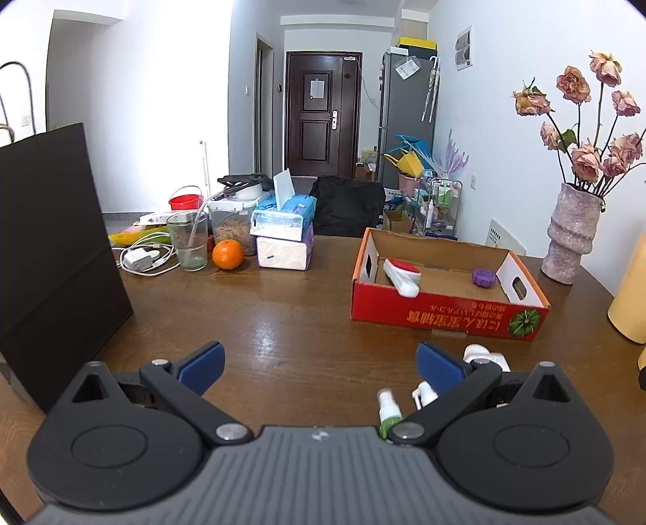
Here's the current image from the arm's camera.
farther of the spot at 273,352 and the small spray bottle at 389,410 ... the spot at 273,352
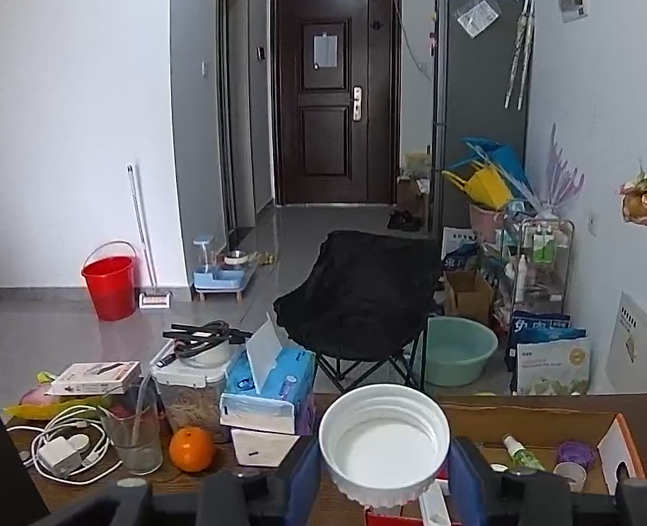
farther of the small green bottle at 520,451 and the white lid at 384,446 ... the small green bottle
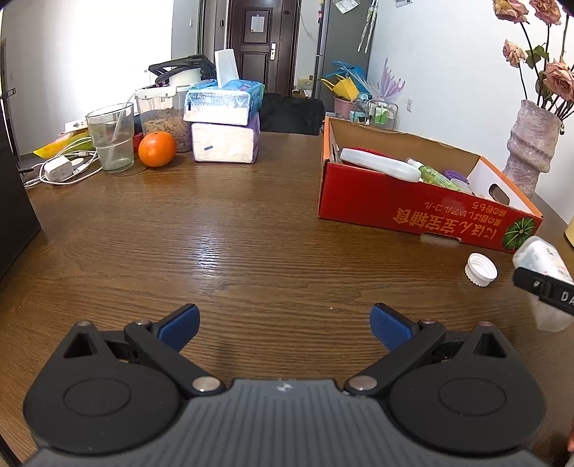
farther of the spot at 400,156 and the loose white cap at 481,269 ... the spot at 400,156
